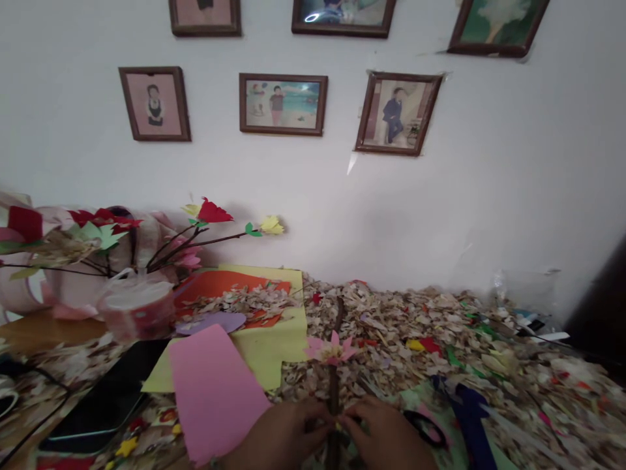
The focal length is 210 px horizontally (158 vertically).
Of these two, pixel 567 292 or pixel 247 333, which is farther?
pixel 567 292

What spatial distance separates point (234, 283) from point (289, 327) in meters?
0.25

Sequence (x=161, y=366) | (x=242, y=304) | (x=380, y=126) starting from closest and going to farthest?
(x=161, y=366), (x=380, y=126), (x=242, y=304)

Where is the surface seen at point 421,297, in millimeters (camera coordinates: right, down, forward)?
(320, 242, 591)

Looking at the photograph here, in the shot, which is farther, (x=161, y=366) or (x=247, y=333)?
(x=247, y=333)

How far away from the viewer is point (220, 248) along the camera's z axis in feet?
2.03

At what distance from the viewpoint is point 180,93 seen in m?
0.49

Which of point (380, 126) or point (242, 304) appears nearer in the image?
point (380, 126)

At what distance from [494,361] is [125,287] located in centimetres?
71.2

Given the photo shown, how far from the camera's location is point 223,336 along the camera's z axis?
1.265ft

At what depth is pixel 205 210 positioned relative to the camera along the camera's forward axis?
471 millimetres

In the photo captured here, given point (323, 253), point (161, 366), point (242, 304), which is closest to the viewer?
point (161, 366)

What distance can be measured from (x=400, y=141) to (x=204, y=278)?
0.70 metres

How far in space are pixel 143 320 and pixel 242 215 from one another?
0.36m

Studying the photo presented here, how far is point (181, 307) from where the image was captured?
51.3 cm

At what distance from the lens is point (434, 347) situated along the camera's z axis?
1.369ft

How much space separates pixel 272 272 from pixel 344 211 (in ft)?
1.05

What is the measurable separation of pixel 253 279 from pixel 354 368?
37.4cm

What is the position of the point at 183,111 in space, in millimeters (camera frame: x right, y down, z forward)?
(-308, -389, 508)

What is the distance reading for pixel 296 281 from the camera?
597 millimetres

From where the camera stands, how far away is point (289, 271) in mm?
627

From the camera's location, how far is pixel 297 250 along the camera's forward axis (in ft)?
2.01

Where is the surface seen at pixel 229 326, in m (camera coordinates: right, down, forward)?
(-0.163, 0.236, 0.415)
